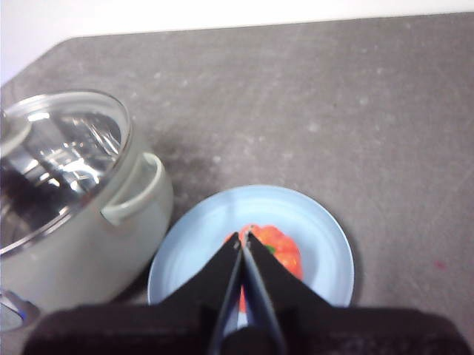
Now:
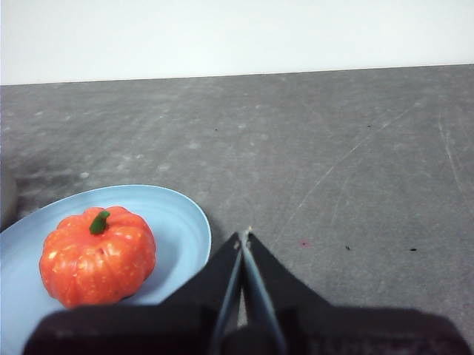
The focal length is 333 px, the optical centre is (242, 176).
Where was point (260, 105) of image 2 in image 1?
[382, 69]
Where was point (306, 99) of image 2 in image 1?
[438, 61]
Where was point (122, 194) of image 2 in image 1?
[259, 192]
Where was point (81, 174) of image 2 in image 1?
[214, 158]
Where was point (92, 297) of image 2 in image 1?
hidden
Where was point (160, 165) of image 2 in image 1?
[284, 152]
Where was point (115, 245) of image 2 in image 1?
hidden
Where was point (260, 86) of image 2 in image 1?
[380, 38]
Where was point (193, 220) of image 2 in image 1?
[329, 230]
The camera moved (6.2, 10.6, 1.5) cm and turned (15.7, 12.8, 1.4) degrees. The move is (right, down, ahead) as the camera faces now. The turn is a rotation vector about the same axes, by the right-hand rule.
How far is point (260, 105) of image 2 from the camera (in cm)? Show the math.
Match in image 1: (382, 69)
Lens distortion: small
Corrected for the turn = (382, 69) rotated by (-15.7, -12.8, -1.4) degrees = (295, 165)
Shift in y = 165 - 105 = 60 px
Pixels from centre = 165 - 176 = -11 px
Depth = (focal length · move down - pixels from centre · move ahead) / shift = (333 · 10.6 - (-11) · 1.5) / 60 = (3529.8 - (-16.5)) / 60 = 3546.3 / 60 = 59.1 cm
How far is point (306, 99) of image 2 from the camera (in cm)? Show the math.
Match in image 1: (438, 61)
Lens distortion: small
Corrected for the turn = (438, 61) rotated by (-15.7, -12.8, -1.4) degrees = (339, 159)
Shift in y = 159 - 99 = 60 px
Pixels from centre = 159 - 176 = -17 px
Depth = (focal length · move down - pixels from centre · move ahead) / shift = (333 · 10.6 - (-17) · 1.5) / 60 = (3529.8 - (-25.5)) / 60 = 3555.3 / 60 = 59.3 cm
